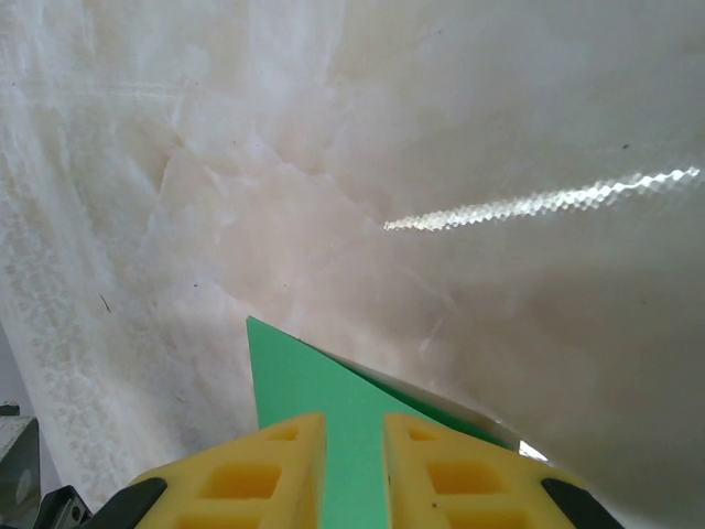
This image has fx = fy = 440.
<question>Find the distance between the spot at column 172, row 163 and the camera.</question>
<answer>157mm, roughly.</answer>
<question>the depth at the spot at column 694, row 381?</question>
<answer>68mm or so.</answer>
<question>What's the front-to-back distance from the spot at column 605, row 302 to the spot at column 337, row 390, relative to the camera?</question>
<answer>54mm.</answer>
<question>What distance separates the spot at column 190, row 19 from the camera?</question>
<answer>I'd say 128mm.</answer>
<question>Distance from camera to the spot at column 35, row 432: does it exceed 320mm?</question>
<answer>no</answer>
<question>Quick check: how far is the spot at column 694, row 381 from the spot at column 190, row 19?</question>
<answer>They're about 151mm apart.</answer>
